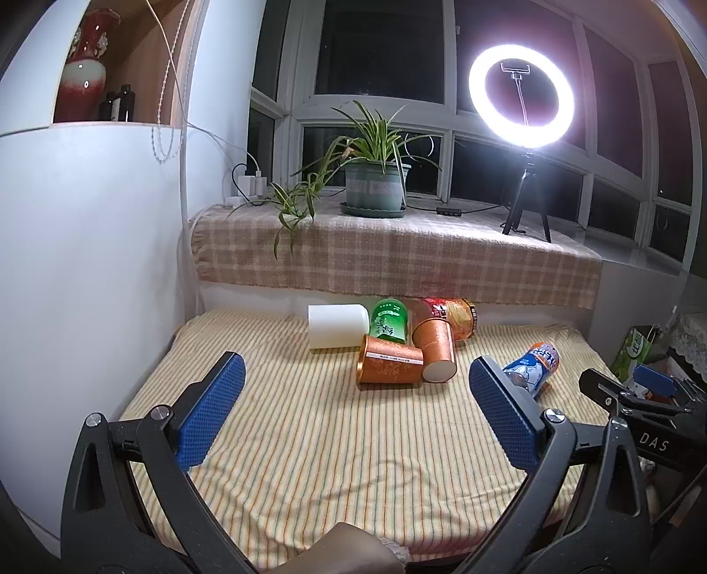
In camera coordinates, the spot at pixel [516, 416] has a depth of 66 millimetres.
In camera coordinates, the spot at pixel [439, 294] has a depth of 512 millimetres.
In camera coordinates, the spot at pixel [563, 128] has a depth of 415 millimetres.
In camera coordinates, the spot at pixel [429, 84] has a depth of 987 millimetres.
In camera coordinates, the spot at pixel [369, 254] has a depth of 491 millimetres.
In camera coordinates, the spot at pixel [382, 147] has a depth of 515 millimetres.
